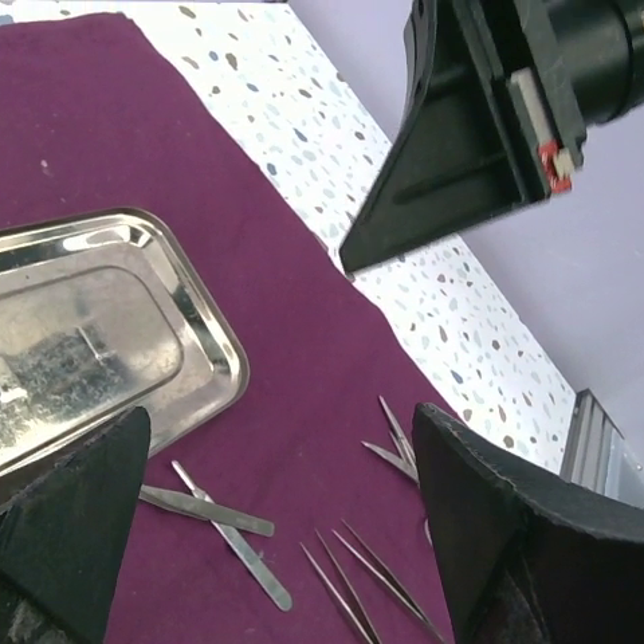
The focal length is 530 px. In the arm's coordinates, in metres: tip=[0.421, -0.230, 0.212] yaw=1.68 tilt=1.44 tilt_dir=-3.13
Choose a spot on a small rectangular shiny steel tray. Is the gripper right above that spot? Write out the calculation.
Small rectangular shiny steel tray: pixel (16, 338)
Going straight down, the gripper lands at: (78, 530)
Error right in the picture ≈ -0.057 m
Error up in the picture ≈ 0.100 m
Picture right, in the arm's axes = (cos(yaw), sin(yaw)) = (cos(1.68), sin(1.68)) = (-0.109, 0.994)
Picture up, in the arm's axes = (-sin(yaw), cos(yaw)) = (-0.994, -0.109)
Move = error right × picture right + error up × picture up = -0.057 × (-0.109, 0.994) + 0.100 × (-0.994, -0.109) = (-0.093, -0.068) m
Goal = tip + move = (0.421, -0.230) + (-0.093, -0.068) = (0.328, -0.298) m
Length of the move = √((-0.093)² + (-0.068)²) = 0.115 m
Lined up (within 0.02 m)? 0.115 ≥ 0.02, so no
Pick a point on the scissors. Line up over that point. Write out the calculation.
Scissors: pixel (392, 462)
Going straight down, the gripper lands at: (78, 530)
Error right in the picture ≈ 0.250 m
Error up in the picture ≈ 0.087 m
Picture right, in the arm's axes = (cos(yaw), sin(yaw)) = (cos(1.68), sin(1.68)) = (-0.109, 0.994)
Picture up, in the arm's axes = (-sin(yaw), cos(yaw)) = (-0.994, -0.109)
Move = error right × picture right + error up × picture up = 0.250 × (-0.109, 0.994) + 0.087 × (-0.994, -0.109) = (-0.114, 0.239) m
Goal = tip + move = (0.421, -0.230) + (-0.114, 0.239) = (0.307, 0.009) m
Length of the move = √((-0.114)² + 0.239²) = 0.265 m
Lined up before the move (within 0.02 m)? 0.265 ≥ 0.02, so no
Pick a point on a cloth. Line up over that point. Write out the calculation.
Cloth: pixel (8, 126)
Going straight down, the gripper lands at: (78, 530)
Error right in the picture ≈ -0.107 m
Error up in the picture ≈ 0.255 m
Picture right, in the arm's axes = (cos(yaw), sin(yaw)) = (cos(1.68), sin(1.68)) = (-0.109, 0.994)
Picture up, in the arm's axes = (-sin(yaw), cos(yaw)) = (-0.994, -0.109)
Move = error right × picture right + error up × picture up = -0.107 × (-0.109, 0.994) + 0.255 × (-0.994, -0.109) = (-0.242, -0.134) m
Goal = tip + move = (0.421, -0.230) + (-0.242, -0.134) = (0.179, -0.364) m
Length of the move = √((-0.242)² + (-0.134)²) = 0.277 m
Lined up before the move (within 0.02 m)? 0.277 ≥ 0.02, so no
